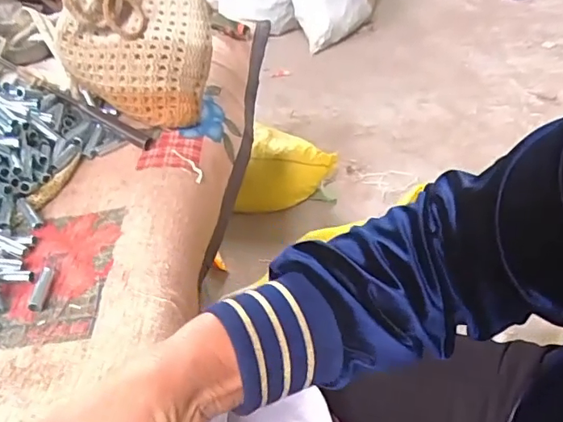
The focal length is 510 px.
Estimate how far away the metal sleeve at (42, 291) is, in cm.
44.3
